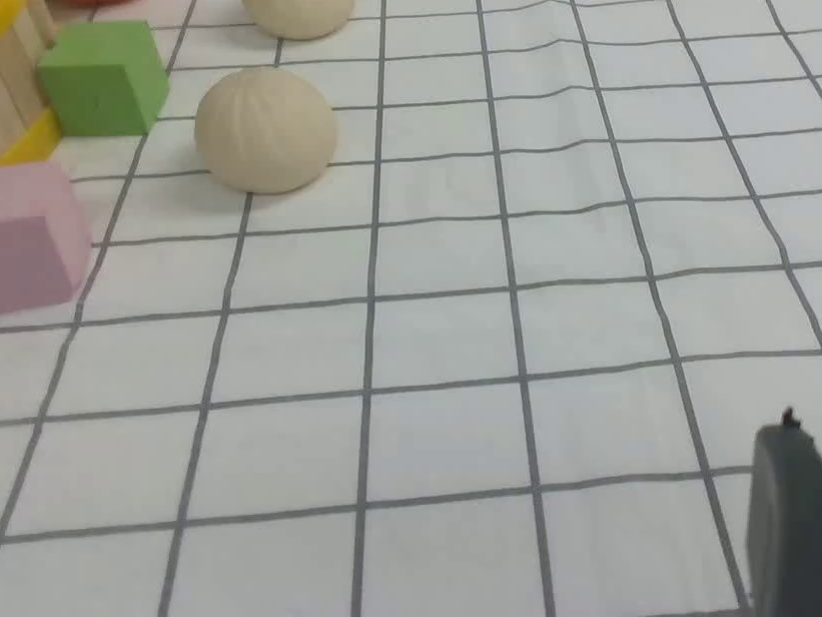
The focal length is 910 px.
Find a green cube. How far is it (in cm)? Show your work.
Position in the image: (102, 77)
Endpoints: (101, 23), (105, 134)
Size in pixels = √((105 − 101)² + (134 − 23)²) = 111 px
Physical size ≈ 4.6 cm
Distance = focal length × physical size / size in pixels = 910 × 4.6 / 111 = 37.7 cm
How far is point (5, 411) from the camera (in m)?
0.28
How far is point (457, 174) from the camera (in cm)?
36.0
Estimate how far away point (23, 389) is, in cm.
28.4
